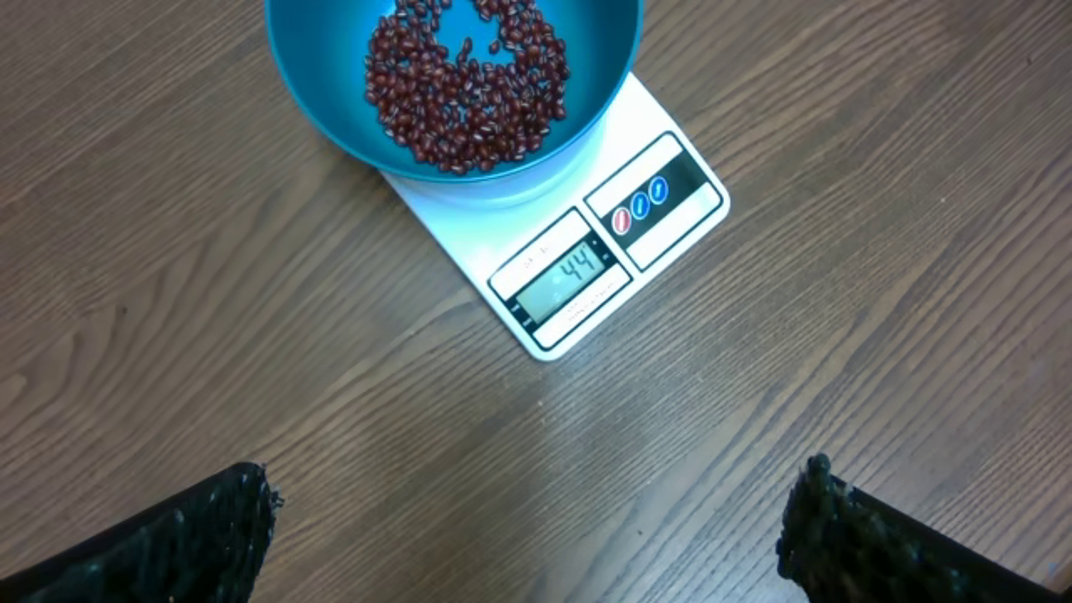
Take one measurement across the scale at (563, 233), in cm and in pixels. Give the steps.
Physical span ≈ 15.1 cm
Opposite edges: (464, 272), (663, 109)
Span in pixels = √((663 − 464)² + (272 − 109)²) = 257 px
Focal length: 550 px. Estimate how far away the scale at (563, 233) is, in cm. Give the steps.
Distance = focal length × physical span ÷ span in pixels = 550 × 15.1 ÷ 257 = 32.3 cm
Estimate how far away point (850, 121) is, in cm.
34.8
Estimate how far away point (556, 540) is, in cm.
32.2
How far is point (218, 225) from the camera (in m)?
0.330
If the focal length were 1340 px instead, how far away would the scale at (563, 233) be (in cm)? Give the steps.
Distance = focal length × physical span ÷ span in pixels = 1340 × 15.1 ÷ 257 = 78.7 cm
